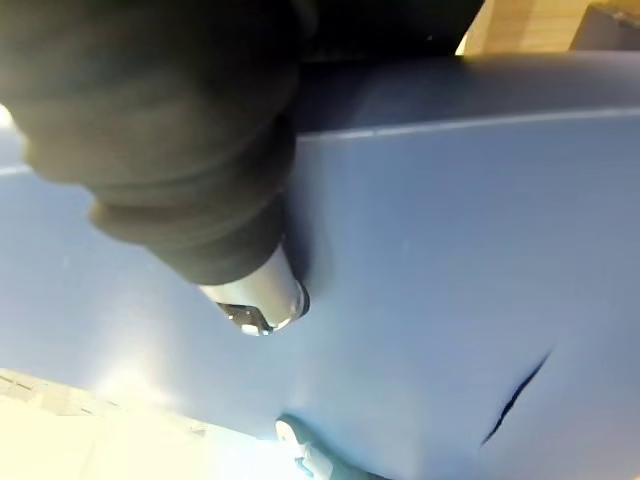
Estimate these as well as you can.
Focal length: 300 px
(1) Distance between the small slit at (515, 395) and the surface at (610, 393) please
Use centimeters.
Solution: 3.3
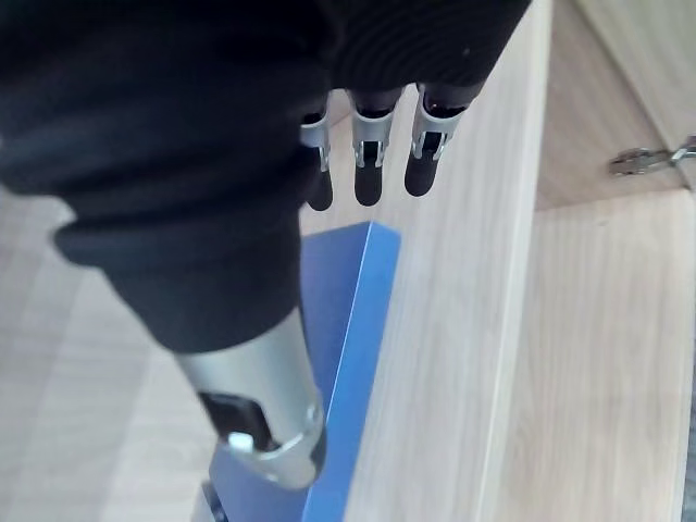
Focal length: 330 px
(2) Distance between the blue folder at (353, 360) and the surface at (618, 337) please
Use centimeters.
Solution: 42.9
